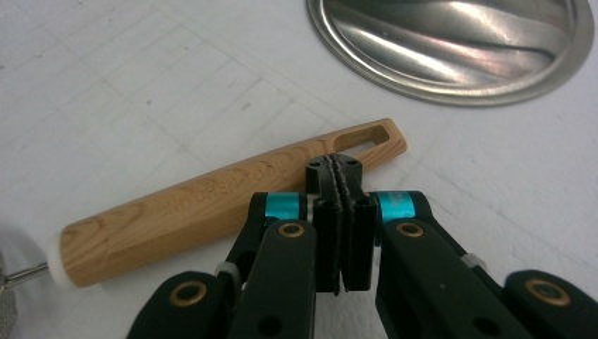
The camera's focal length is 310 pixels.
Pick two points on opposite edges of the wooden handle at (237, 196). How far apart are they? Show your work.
True span ≈ 12.4 cm
Opposite edges: (50, 266), (402, 135)
Span in pixels = √((402 - 50)² + (266 - 135)²) = 376 px
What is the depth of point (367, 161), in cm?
11.6
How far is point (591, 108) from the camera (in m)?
0.129
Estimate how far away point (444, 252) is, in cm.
6.0
